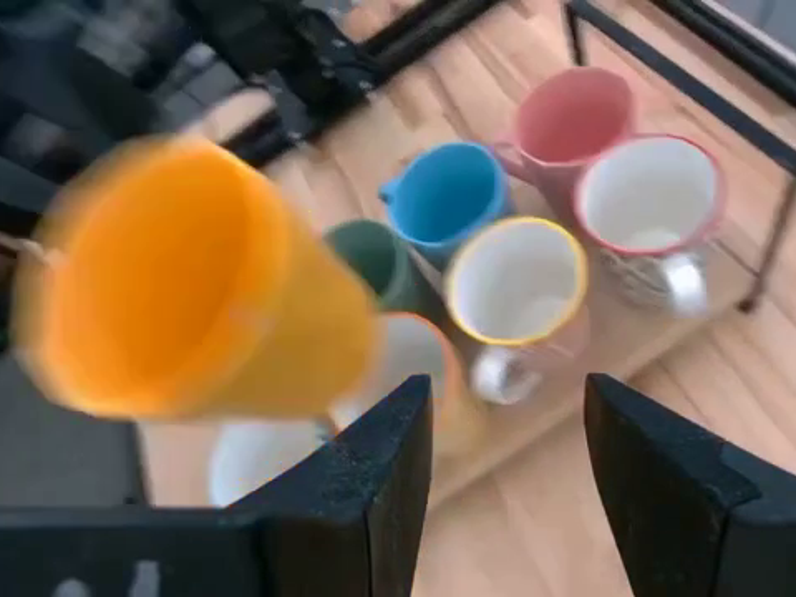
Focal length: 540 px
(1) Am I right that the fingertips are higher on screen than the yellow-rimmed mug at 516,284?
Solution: no
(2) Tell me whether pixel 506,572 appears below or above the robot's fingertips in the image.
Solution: below
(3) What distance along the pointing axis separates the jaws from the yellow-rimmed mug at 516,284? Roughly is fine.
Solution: 25cm
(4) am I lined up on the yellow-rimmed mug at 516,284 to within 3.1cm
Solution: no
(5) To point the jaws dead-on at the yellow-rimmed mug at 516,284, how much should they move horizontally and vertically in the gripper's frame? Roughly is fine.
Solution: 2cm to the right / 6cm down
